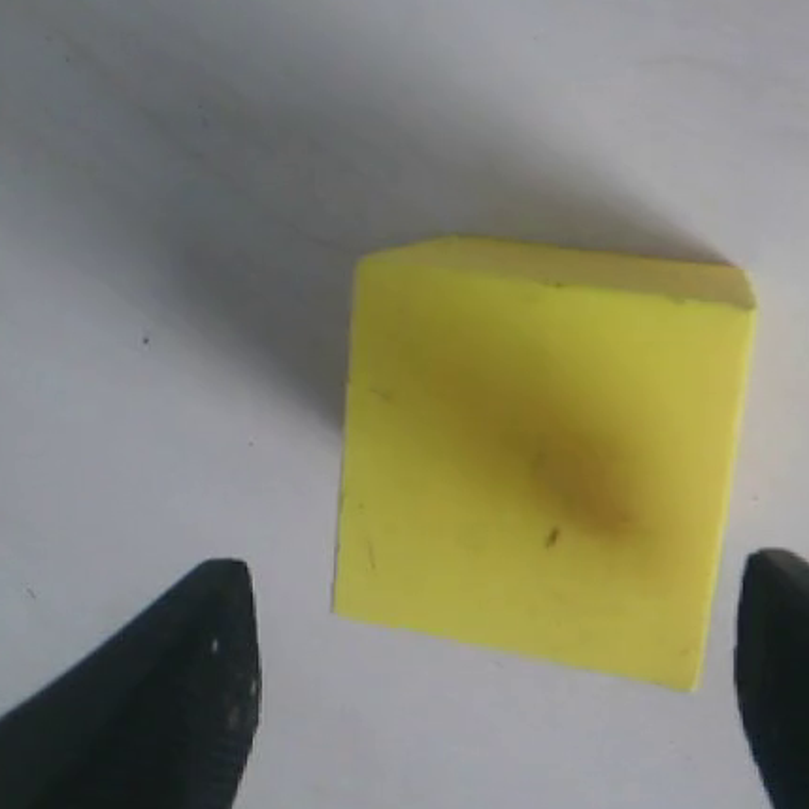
Query: Determine the axial distance between the fingertips and the yellow cube @ 545,396. Tell me briefly.
Result: Estimated 2.8 centimetres.
Query: If I wanted my jaws lined up with the yellow cube @ 545,396, how far would I slide sideways? Tell me briefly.
Result: 0.8 centimetres right or so.
Query: For alignment with the yellow cube @ 545,396, how much vertical motion in the tool frame does the gripper need? Tell me briefly.
Result: Estimate: 2.0 centimetres up.
